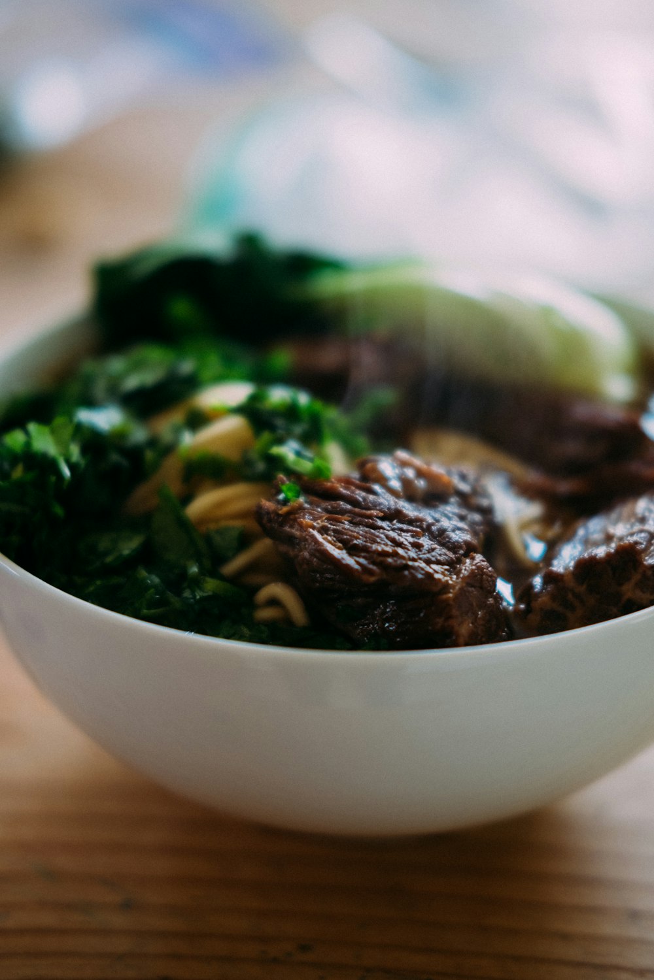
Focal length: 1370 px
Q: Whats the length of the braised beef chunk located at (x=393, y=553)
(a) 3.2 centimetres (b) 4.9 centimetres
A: b
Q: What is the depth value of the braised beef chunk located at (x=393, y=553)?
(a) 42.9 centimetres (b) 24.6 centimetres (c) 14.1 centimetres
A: b
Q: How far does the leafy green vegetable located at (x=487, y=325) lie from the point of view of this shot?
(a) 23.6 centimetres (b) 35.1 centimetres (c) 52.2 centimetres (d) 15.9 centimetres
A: b
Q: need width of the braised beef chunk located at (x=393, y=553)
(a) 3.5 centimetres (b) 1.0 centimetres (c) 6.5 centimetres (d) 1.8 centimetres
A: a
